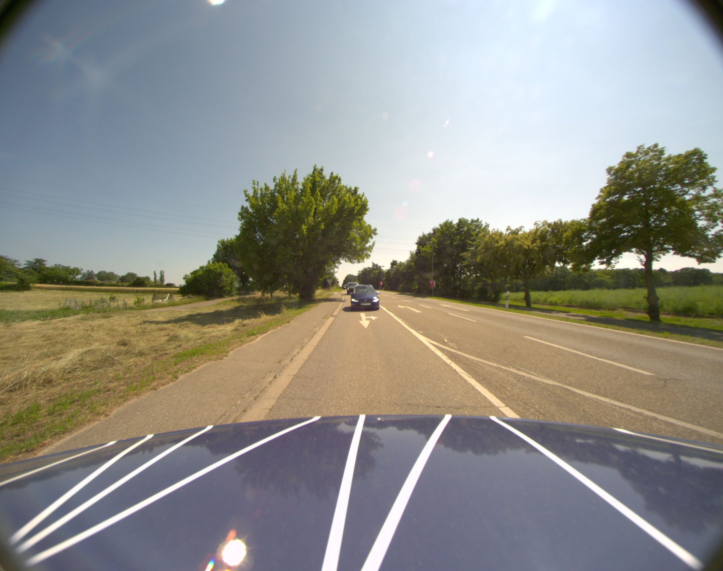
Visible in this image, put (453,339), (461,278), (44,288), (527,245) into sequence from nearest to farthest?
(453,339)
(527,245)
(461,278)
(44,288)

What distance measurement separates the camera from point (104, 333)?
1416 centimetres

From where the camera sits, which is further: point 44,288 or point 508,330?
point 44,288

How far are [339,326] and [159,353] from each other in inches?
228

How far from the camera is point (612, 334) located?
7.64 metres

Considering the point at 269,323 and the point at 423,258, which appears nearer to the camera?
the point at 269,323

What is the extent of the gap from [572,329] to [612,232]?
8704 mm

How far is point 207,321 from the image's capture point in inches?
775

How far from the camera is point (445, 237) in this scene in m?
33.9

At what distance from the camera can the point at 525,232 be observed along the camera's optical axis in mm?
21916

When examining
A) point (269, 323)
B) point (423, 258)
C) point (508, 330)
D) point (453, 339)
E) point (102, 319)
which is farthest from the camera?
point (423, 258)

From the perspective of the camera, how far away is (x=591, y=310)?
23381 millimetres

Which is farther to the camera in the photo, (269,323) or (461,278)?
(461,278)

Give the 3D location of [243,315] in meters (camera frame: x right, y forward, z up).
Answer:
(-10.97, 23.35, -2.47)

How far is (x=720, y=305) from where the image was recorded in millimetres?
16206

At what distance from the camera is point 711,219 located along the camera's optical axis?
38.2ft

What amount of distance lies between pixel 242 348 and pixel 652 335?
12485 millimetres

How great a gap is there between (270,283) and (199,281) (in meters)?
19.6

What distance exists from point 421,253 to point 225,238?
39466 mm

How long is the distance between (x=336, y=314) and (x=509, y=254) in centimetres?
1605

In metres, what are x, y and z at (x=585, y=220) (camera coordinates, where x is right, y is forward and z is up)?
(12.16, 13.88, 3.72)

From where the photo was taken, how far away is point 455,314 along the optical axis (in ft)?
44.2

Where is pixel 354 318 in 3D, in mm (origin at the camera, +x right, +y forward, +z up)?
(-414, 12928, -1523)
